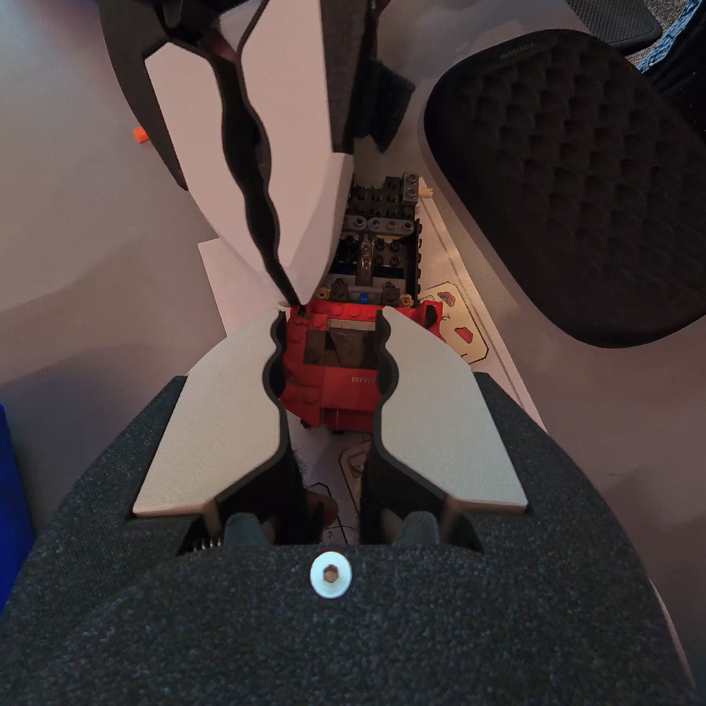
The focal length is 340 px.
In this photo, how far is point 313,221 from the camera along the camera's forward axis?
0.113m

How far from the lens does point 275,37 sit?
3.63 inches

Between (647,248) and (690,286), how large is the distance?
1.06 inches

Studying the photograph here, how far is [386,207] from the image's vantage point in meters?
0.168

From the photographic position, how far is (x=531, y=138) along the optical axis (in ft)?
0.600

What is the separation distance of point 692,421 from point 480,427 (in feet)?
0.565

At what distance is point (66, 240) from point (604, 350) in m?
0.284

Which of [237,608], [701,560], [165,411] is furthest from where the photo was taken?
[701,560]

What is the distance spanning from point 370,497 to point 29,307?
189 millimetres

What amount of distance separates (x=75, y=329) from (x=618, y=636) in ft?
0.689

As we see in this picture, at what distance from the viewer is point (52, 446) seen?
150 millimetres

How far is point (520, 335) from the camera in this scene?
183mm

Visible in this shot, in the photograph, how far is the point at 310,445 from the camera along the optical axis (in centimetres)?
16.2

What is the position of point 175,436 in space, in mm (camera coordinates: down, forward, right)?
(18, 75, -39)

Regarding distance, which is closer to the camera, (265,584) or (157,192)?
(265,584)

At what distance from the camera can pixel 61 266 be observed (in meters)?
0.165

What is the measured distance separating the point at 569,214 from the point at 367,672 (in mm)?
201

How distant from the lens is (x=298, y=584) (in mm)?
50

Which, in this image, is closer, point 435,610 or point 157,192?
point 435,610

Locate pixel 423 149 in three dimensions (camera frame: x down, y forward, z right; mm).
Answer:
(-120, 199, 40)

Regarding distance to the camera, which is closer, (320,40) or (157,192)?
(320,40)

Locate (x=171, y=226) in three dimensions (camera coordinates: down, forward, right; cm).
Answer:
(-6.9, 17.5, -9.8)

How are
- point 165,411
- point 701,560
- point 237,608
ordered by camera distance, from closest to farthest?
1. point 237,608
2. point 165,411
3. point 701,560
